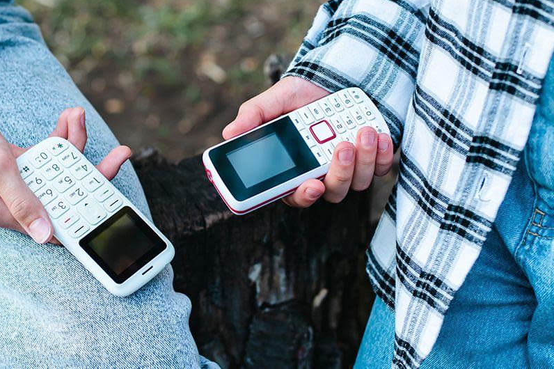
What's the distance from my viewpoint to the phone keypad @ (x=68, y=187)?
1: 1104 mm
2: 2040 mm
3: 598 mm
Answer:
3
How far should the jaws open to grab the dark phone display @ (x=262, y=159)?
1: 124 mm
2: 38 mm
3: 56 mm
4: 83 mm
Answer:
2
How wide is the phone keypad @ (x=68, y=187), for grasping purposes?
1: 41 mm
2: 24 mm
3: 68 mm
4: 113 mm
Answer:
1
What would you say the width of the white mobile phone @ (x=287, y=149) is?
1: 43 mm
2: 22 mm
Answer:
1
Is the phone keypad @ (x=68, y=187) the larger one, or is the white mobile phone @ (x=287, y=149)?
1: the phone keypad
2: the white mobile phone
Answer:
2
